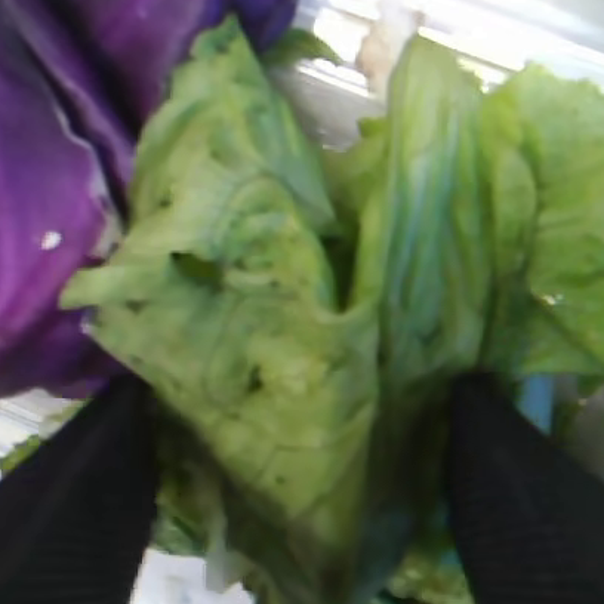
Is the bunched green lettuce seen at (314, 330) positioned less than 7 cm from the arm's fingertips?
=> yes
